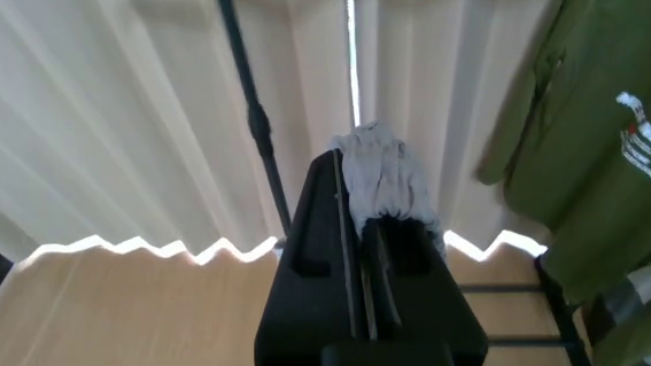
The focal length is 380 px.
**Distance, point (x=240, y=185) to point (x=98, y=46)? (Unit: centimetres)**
My estimate is 50.3 cm.

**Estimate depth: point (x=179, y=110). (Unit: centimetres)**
Looks like 88.3 cm.

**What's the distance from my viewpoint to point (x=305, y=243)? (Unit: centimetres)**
Its depth is about 9.2 cm.

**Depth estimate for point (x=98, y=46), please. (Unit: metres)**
Estimated at 0.792 m.

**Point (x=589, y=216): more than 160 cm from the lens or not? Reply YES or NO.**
NO

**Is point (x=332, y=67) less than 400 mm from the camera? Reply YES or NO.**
NO

